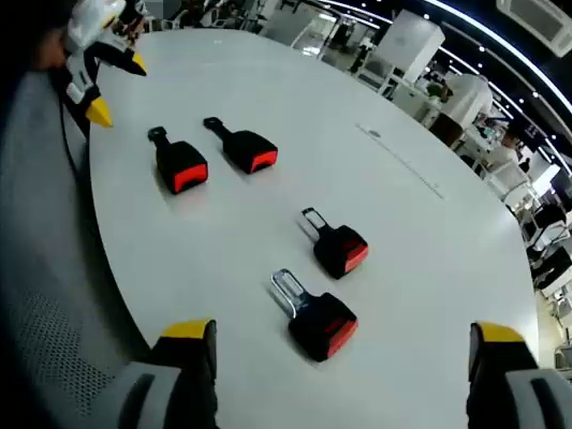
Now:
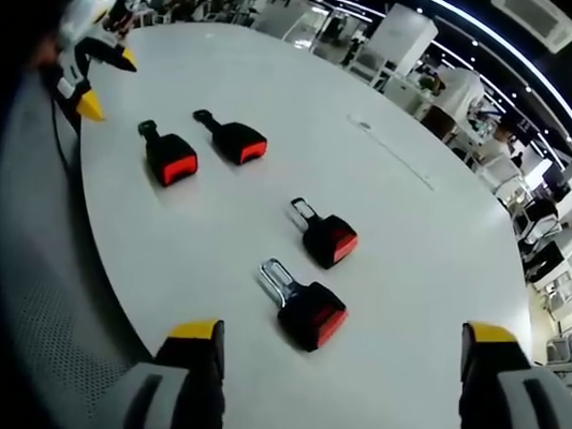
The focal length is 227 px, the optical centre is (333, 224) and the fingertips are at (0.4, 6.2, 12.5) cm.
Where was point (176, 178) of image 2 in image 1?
[186, 186]
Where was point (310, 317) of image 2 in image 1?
[322, 328]
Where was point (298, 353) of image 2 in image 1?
[308, 363]
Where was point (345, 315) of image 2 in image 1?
[355, 326]
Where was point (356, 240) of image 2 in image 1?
[367, 251]
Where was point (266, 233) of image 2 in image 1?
[277, 243]
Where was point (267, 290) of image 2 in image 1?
[278, 300]
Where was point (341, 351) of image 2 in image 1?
[351, 361]
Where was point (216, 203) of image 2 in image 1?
[227, 212]
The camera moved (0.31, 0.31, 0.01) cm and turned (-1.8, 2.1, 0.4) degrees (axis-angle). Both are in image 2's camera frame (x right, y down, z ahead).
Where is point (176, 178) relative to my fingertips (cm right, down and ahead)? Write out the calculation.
Same point in image 1: (186, 186)
Lens distortion: too large to triangulate
Estimated depth ≈ 20.5 cm
Right of the camera ≈ -17.5 cm
Down from the camera ≈ -5.1 cm
Offset = (right, down, depth) - fingertips = (-17.5, -5.1, 20.5) - (0.4, 6.2, 12.5) = (-17.9, -11.3, 8.0) cm
Would the fingertips close on that exact spot? no
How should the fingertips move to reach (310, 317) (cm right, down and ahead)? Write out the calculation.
Same point in image 1: (322, 328)
Lens distortion: small
Without the rotation = (322, 328) rotated by (1.8, -2.1, -0.4) degrees = (315, 320)
Shift in x = 315 - 310 = 5 px, too small to triangulate
Estimated depth ≈ 17.7 cm
Right of the camera ≈ -1.8 cm
Down from the camera ≈ 7.7 cm
Offset = (right, down, depth) - fingertips = (-1.8, 7.7, 17.7) - (0.4, 6.2, 12.5) = (-2.2, 1.5, 5.2) cm
Would the fingertips close on that exact spot? no
